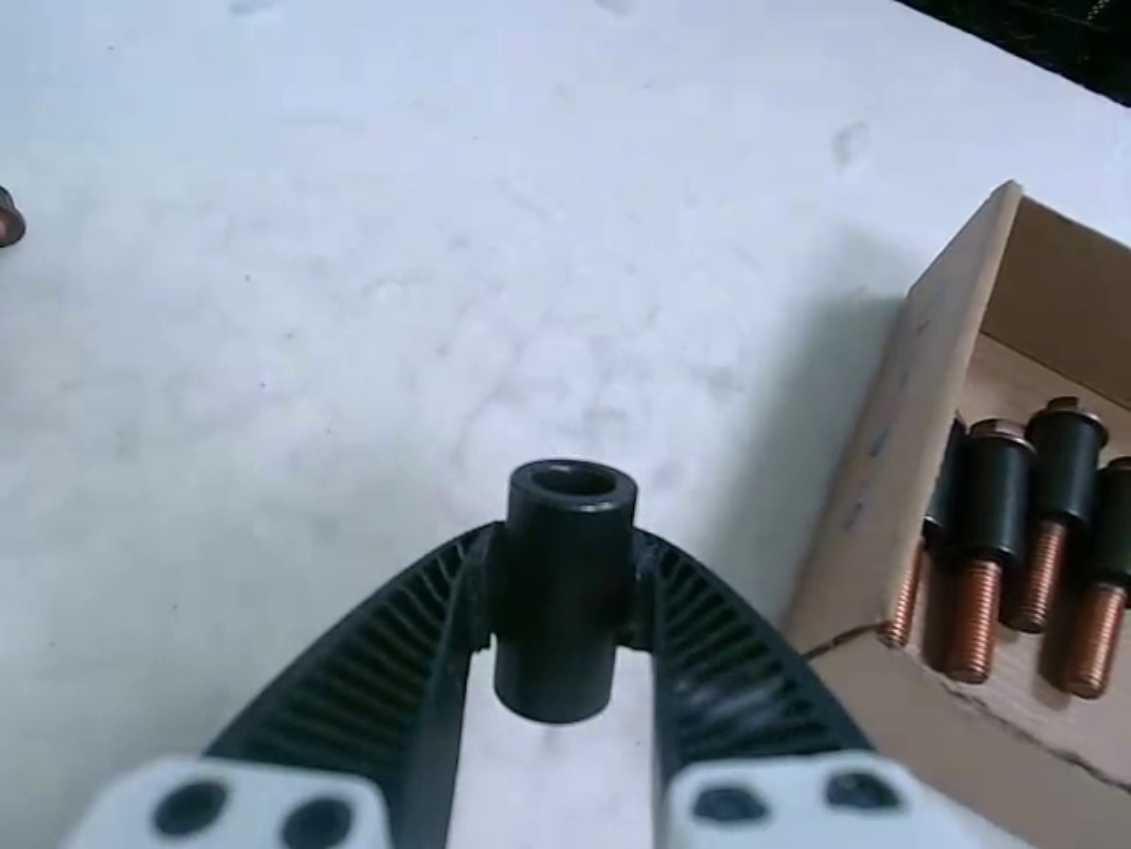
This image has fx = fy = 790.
To get to the cardboard box at x=910, y=441, must the upright black sleeve at x=566, y=584 move right or left in the picture? right
Considering only width, is the upright black sleeve at x=566, y=584 narrow enough to pass between fingers opened to 0.008 m? (yes/no) no
To place the upright black sleeve at x=566, y=584 at the cardboard box at x=910, y=441, would a person move it down or up in the picture? up
Look at the upright black sleeve at x=566, y=584. Is the cardboard box at x=910, y=441 closer to the camera than that, or farther? farther
